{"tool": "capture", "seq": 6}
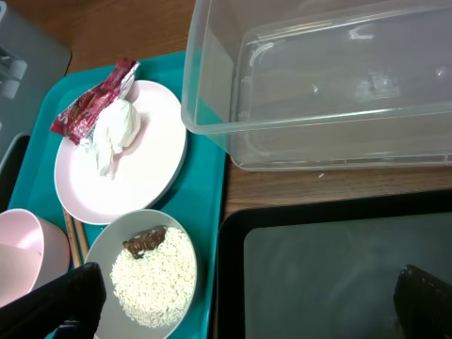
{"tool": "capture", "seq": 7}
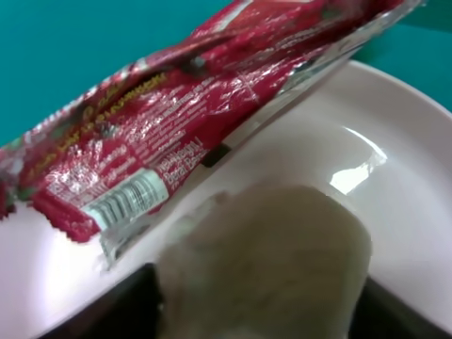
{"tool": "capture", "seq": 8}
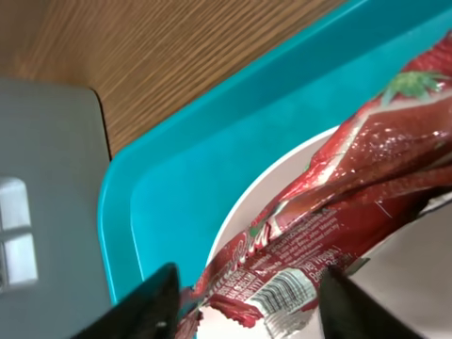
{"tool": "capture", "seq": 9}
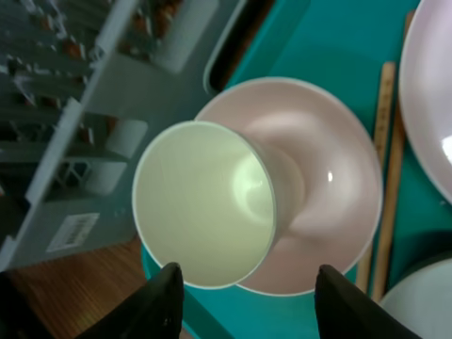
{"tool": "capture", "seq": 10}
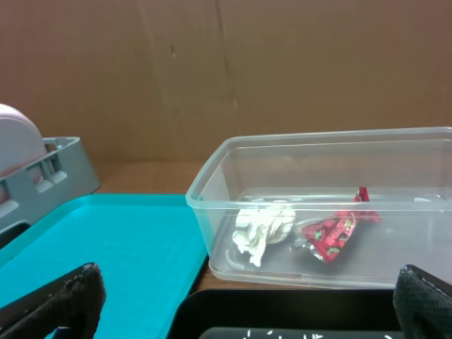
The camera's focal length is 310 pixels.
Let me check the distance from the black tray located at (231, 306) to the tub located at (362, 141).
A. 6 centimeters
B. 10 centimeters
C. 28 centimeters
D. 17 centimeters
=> C. 28 centimeters
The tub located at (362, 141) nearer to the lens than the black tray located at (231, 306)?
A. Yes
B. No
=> B. No
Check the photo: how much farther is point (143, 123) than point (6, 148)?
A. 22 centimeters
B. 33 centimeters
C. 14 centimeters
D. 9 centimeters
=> A. 22 centimeters
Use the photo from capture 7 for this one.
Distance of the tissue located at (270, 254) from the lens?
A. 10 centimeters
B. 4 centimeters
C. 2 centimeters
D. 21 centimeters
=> A. 10 centimeters
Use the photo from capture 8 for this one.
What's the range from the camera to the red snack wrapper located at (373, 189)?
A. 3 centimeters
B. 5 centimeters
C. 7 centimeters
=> C. 7 centimeters
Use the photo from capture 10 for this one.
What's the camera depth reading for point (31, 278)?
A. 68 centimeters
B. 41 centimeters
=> B. 41 centimeters
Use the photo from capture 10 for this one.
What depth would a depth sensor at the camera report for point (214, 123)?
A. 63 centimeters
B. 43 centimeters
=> A. 63 centimeters
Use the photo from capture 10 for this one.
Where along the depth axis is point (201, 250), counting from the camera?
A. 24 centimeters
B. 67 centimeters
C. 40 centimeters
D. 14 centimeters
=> C. 40 centimeters
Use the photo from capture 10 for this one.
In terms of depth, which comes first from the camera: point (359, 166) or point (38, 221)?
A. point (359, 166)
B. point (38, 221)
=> A. point (359, 166)
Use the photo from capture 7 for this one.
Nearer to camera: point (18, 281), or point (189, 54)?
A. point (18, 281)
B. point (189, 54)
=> B. point (189, 54)
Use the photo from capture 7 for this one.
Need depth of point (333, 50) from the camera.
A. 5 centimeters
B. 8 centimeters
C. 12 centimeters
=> B. 8 centimeters
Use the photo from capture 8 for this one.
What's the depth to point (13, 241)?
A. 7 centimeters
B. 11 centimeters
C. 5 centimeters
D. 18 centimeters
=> D. 18 centimeters
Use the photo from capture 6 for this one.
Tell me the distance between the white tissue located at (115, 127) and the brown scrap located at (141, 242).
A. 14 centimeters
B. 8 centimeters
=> A. 14 centimeters
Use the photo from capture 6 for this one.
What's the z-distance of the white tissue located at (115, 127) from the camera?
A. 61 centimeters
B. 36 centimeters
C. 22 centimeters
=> B. 36 centimeters
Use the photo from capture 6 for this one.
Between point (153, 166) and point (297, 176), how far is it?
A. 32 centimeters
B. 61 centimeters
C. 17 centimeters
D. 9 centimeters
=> C. 17 centimeters
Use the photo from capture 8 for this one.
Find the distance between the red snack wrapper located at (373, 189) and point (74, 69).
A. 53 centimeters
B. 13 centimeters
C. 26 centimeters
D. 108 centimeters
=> C. 26 centimeters
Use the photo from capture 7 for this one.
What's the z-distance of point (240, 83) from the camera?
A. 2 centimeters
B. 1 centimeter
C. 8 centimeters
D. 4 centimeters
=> C. 8 centimeters
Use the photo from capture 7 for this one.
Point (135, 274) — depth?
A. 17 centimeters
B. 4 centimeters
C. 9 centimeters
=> C. 9 centimeters
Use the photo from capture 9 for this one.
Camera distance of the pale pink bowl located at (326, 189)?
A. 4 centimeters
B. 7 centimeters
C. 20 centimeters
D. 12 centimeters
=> C. 20 centimeters
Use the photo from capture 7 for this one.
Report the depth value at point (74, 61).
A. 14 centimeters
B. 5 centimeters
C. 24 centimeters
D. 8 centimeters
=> A. 14 centimeters
